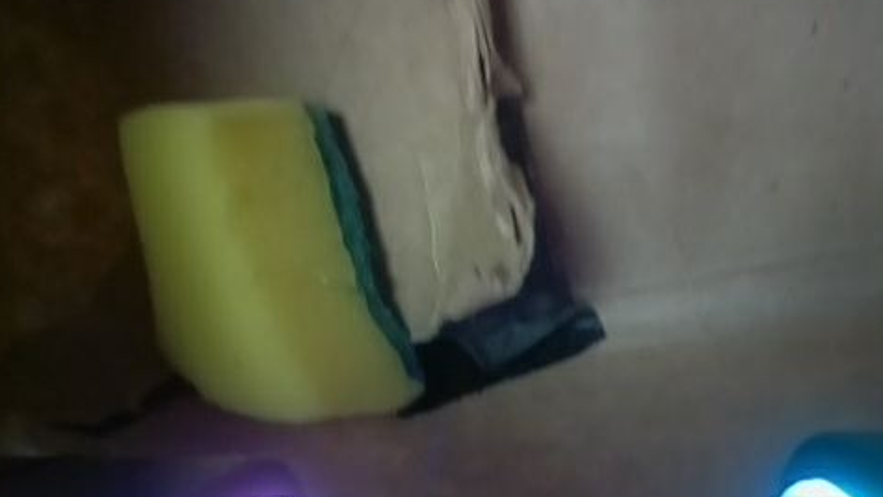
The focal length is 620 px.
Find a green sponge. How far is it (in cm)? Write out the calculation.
Location: (270, 255)
Endpoints: (238, 102), (303, 421)
Size in the image = sqrt((303 - 238)^2 + (421 - 102)^2) = 326 px
Actual size: about 5.9 cm
Distance from the camera = focal length * actual size / size in the image = 620 * 5.9 / 326 = 11.2 cm
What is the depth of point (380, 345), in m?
0.121
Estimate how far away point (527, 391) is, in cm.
12.7
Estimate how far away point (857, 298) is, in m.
0.110
